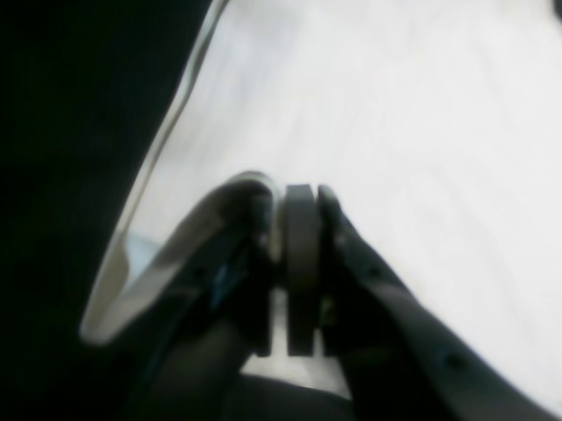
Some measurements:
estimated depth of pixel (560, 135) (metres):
0.378
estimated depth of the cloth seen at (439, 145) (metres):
0.290
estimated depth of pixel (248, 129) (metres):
0.217
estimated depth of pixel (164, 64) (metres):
0.202
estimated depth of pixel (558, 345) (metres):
0.315
